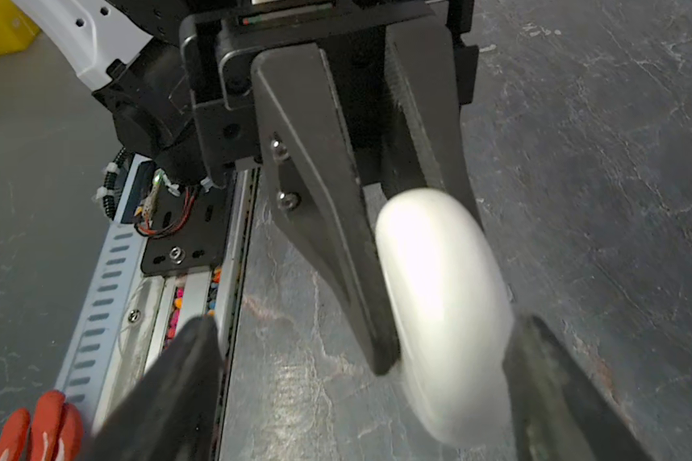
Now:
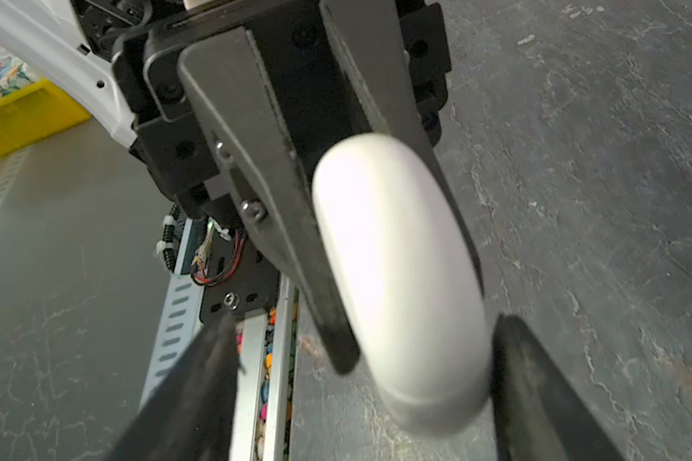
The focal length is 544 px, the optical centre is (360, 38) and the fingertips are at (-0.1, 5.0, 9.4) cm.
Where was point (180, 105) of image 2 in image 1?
[242, 98]
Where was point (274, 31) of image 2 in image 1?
[341, 50]
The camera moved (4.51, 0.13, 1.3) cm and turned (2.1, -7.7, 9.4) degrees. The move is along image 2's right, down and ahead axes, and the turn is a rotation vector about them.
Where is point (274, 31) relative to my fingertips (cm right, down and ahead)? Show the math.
Match in image 1: (341, 50)
Lens distortion: small
Corrected for the turn = (341, 50) rotated by (-2.1, 7.7, -9.4) degrees = (418, 67)
Shift in x = 418 − 274 = 144 px
Pixels from centre = 418 − 360 = 58 px
Depth = (focal length × move right − pixels from centre × move ahead) ÷ shift = (544 × 4.51 − 58 × 1.3) ÷ 144 = (2453.44 − 75.4) ÷ 144 = 2378.04 ÷ 144 = 16.5 cm
Right of the camera = (x − centre x) × depth ÷ focal length = (274 − 360) × 16.5 ÷ 544 = -2.6 cm
Down from the camera = (y − centre y) × depth ÷ focal length = (31 − 38) × 16.5 ÷ 544 = -0.2 cm
Offset = (right, down, depth) − fingertips = (-2.6, -0.2, 16.5) − (-0.1, 5.0, 9.4) = (-2.5, -5.2, 7.1) cm
Between the fingers? no
